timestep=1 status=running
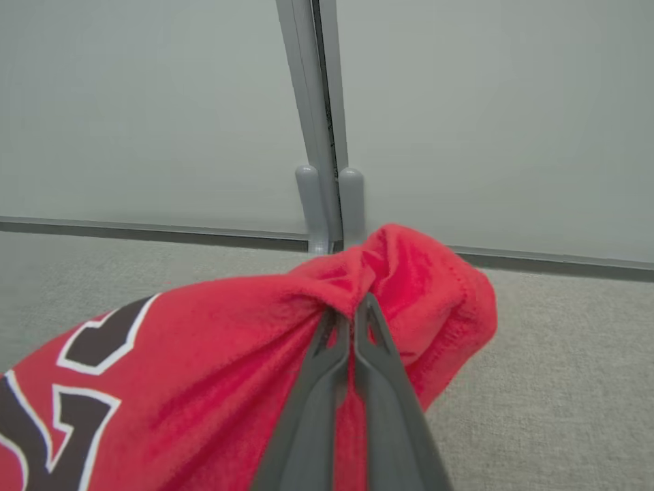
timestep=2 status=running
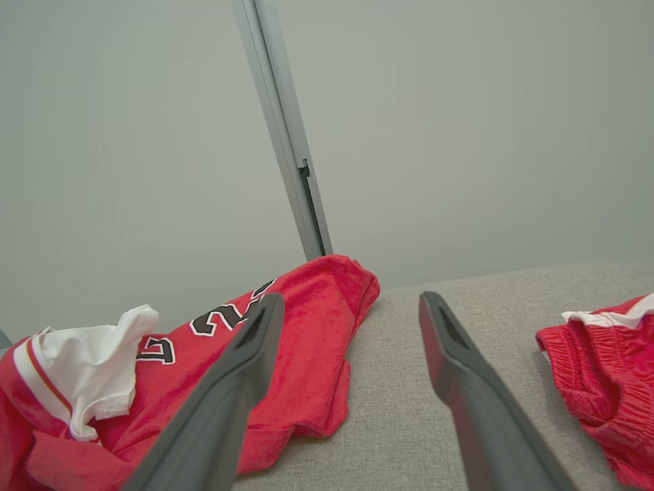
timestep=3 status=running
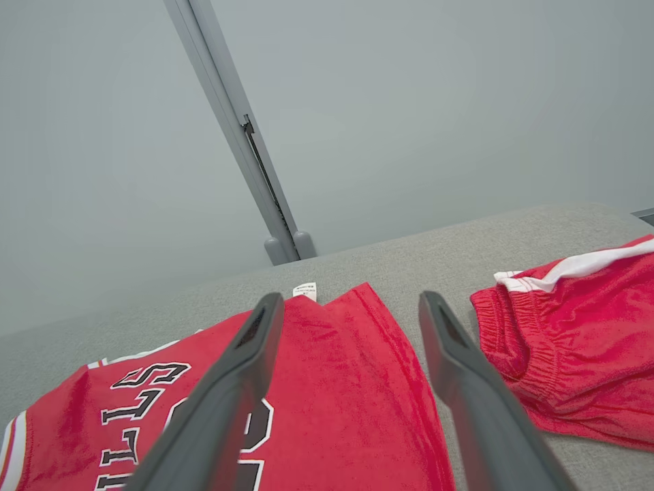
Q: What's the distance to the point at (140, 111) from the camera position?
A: 25.7 in.
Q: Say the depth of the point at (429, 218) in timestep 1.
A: 22.2 in.
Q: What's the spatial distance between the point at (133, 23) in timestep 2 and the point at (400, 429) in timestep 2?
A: 31.2 in.
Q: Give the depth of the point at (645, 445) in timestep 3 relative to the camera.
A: 6.9 in.
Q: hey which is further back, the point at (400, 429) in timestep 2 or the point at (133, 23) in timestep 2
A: The point at (133, 23) in timestep 2.
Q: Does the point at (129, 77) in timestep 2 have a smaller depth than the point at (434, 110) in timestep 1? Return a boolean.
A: False
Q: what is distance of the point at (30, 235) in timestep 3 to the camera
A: 30.9 in.
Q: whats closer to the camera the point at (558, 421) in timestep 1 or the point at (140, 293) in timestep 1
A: The point at (558, 421) in timestep 1.
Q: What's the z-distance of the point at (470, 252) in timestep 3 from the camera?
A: 14.6 in.
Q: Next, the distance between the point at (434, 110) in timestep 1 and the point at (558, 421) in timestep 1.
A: 15.1 in.
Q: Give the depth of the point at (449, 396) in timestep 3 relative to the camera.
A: 3.1 in.
